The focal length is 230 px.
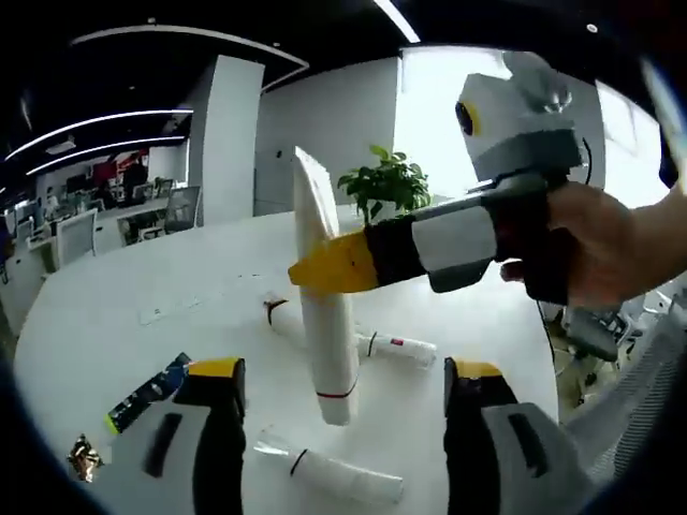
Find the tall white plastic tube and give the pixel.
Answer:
[325, 311]

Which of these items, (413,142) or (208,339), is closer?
(208,339)

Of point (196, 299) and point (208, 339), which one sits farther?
point (196, 299)

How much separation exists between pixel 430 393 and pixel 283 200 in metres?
3.386

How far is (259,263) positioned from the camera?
0.517m

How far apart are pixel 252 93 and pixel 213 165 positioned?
109.1cm

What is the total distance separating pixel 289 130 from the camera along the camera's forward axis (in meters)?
2.932

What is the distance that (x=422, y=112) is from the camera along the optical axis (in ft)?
6.556

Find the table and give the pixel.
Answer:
[97,311]

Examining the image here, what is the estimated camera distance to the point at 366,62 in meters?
2.073

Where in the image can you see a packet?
(145,396)

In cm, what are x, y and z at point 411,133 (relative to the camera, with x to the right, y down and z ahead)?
(69.8, -135.8, 214.8)

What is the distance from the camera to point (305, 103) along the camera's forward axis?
8.815 feet

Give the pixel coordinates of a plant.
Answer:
(385, 185)

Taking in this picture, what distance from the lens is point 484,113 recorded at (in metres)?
0.083

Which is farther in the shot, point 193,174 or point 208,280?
point 193,174

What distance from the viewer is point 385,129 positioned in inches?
88.36

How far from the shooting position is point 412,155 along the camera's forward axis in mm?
2221

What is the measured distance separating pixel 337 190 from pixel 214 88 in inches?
82.40

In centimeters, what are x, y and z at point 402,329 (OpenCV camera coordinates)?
(8.1, 10.9, 32.3)

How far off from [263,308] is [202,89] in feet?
10.360
